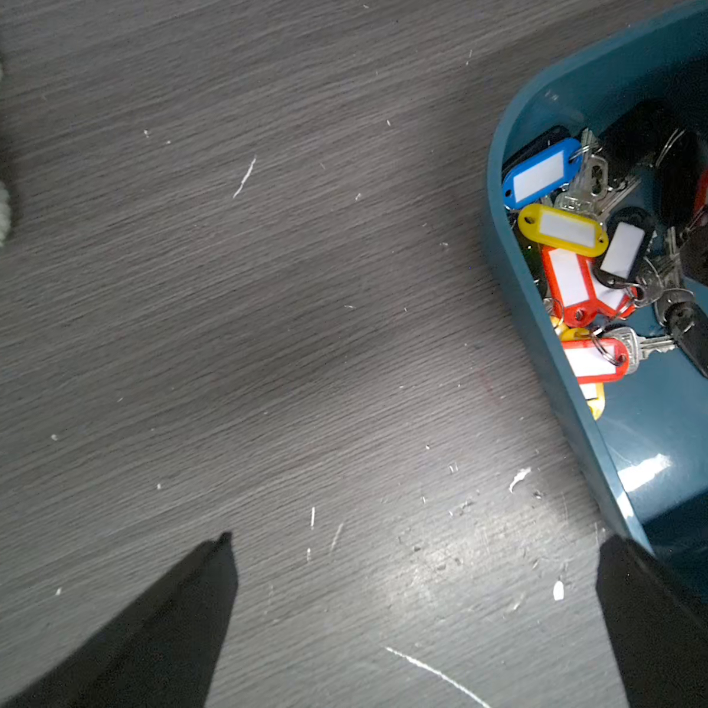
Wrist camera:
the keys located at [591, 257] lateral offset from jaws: Right: 99 mm.
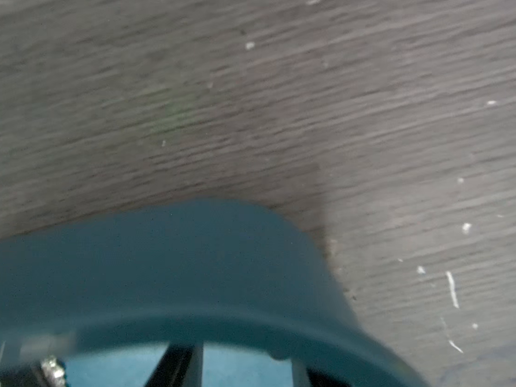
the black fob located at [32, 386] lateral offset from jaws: Left: 87 mm.
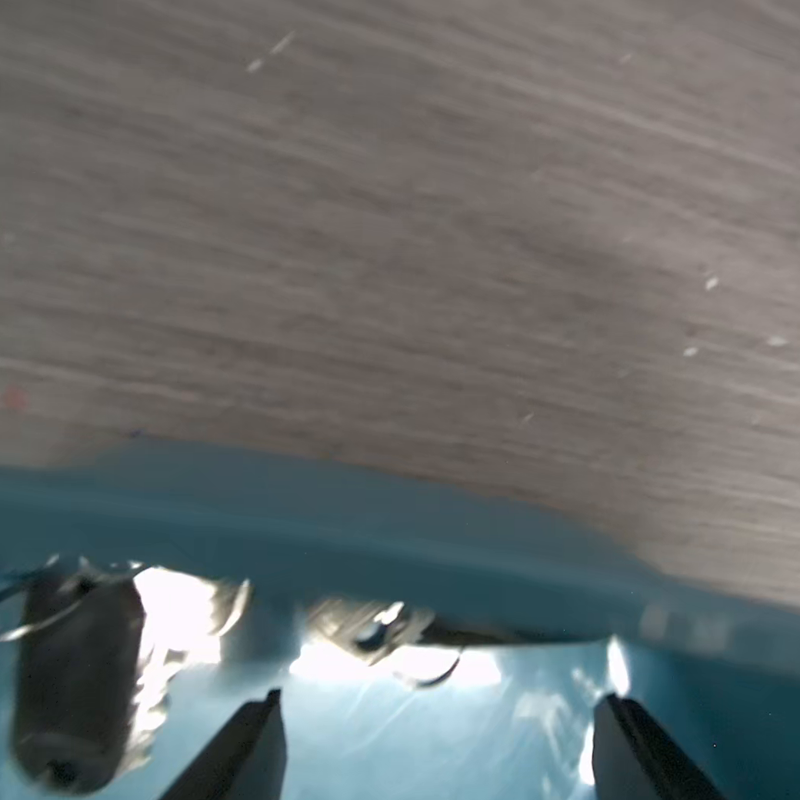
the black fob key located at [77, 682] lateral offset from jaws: Left: 63 mm.
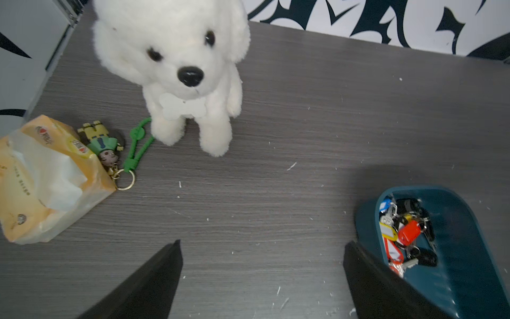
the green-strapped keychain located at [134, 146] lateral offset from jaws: Left: 201 mm.
